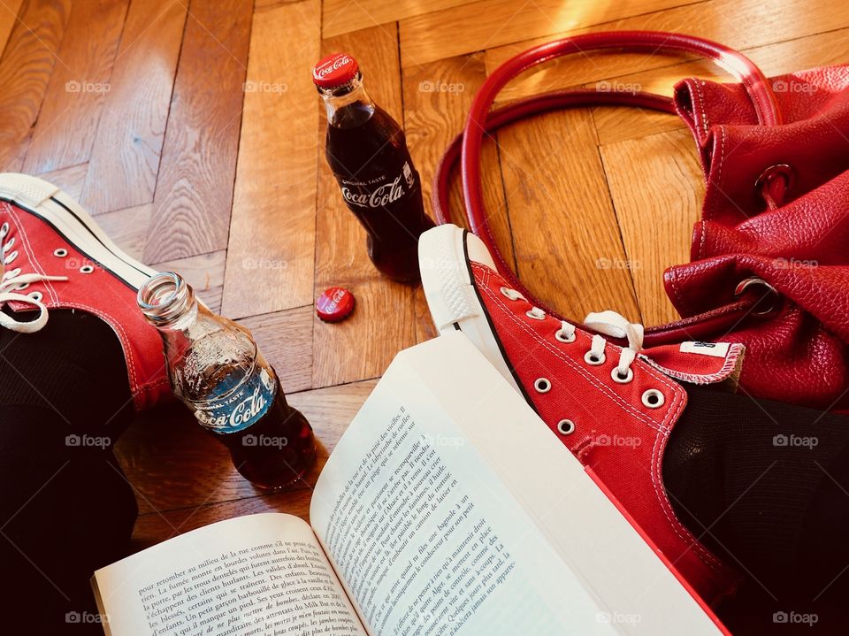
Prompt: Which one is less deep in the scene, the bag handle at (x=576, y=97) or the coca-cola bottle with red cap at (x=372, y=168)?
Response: The coca-cola bottle with red cap

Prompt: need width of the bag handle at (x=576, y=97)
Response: 24.4 cm

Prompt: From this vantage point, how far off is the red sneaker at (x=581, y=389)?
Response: 54.7 cm

